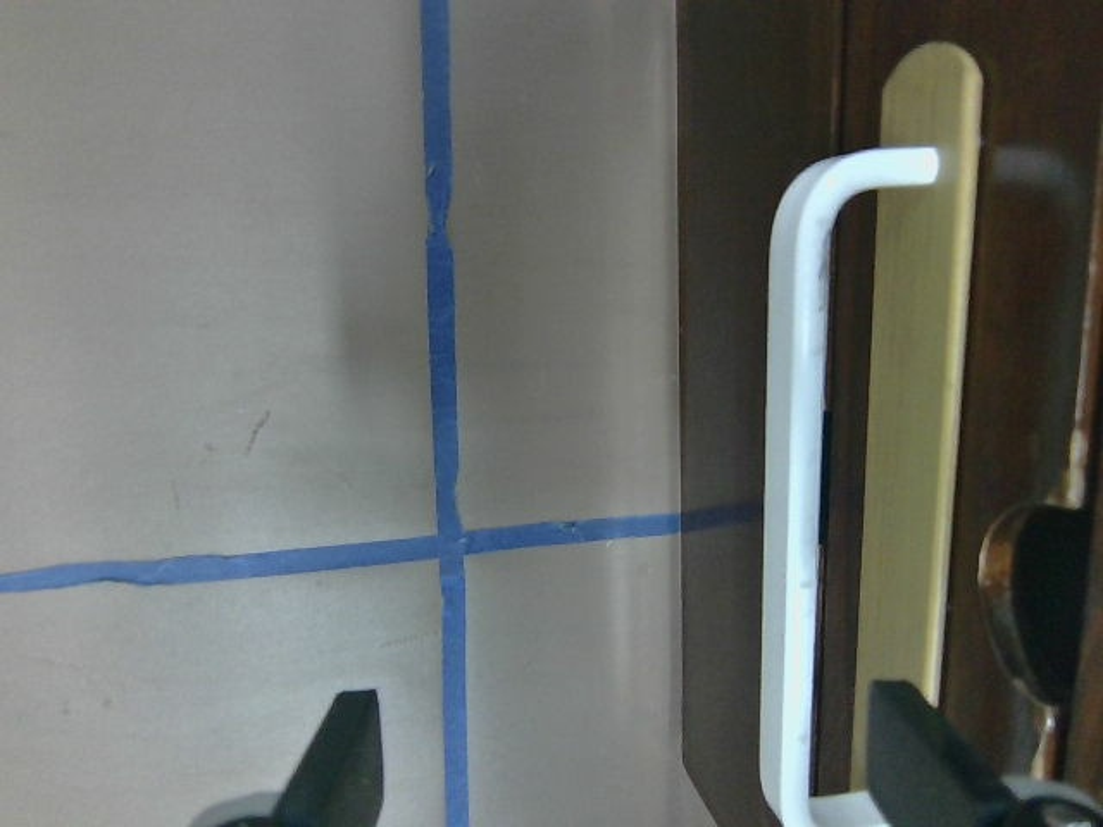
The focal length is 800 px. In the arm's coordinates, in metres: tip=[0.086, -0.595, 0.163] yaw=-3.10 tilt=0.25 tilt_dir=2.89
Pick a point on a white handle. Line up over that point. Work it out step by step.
White handle: pixel (814, 198)
Spot straight below the gripper: (488, 484)
Offset right in the image ≈ 0.045 m
Offset up in the image ≈ 0.098 m
Image right, in the arm's axes = (cos(yaw), sin(yaw)) = (cos(-3.10), sin(-3.10)) = (-0.999, -0.042)
Image up, in the arm's axes = (-sin(yaw), cos(yaw)) = (0.042, -0.999)
Move = offset right × image right + offset up × image up = 0.045 × (-0.999, -0.042) + 0.098 × (0.042, -0.999) = (-0.041, -0.100) m
Target = tip + move = (0.086, -0.595) + (-0.041, -0.100) = (0.045, -0.695) m
Length of the move = √((-0.041)² + (-0.100)²) = 0.108 m
Lined up to begin with (within 0.02 m)? 0.108 ≥ 0.02, so no
